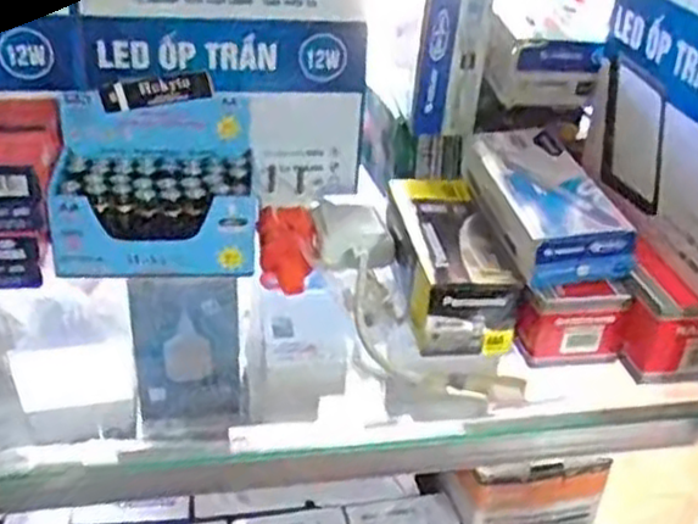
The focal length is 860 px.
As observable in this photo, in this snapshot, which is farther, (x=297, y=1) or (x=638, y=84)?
(x=297, y=1)

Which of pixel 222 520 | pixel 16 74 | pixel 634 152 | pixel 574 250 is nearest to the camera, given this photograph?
pixel 574 250

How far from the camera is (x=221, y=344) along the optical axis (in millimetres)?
694

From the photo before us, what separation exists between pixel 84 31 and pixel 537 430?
36.8 cm

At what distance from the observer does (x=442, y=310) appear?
45.8 cm

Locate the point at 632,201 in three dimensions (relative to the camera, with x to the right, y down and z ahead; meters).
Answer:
(0.165, -0.035, 0.493)

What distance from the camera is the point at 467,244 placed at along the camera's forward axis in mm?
488

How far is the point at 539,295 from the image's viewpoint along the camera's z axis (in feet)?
1.47

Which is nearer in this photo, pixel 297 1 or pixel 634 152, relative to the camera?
pixel 634 152

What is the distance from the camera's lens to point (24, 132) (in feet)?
1.66

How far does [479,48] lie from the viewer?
0.54 m

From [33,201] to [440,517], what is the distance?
1.227 ft

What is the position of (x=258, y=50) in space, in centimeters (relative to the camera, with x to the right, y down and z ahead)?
(-5.9, -13.9, 56.7)

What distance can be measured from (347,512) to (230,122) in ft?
1.01

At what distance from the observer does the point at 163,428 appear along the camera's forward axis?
0.72 m

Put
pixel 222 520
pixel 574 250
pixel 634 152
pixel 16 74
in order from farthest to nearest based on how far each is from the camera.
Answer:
1. pixel 222 520
2. pixel 16 74
3. pixel 634 152
4. pixel 574 250

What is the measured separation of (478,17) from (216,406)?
1.249 ft

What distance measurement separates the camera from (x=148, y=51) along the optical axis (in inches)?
21.84

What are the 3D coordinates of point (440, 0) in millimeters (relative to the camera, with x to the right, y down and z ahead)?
(56, -159, 521)

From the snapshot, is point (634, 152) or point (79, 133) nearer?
point (634, 152)

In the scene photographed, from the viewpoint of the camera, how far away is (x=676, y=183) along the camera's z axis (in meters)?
0.45

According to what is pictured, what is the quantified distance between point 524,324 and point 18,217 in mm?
287

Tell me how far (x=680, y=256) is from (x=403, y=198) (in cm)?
18.3
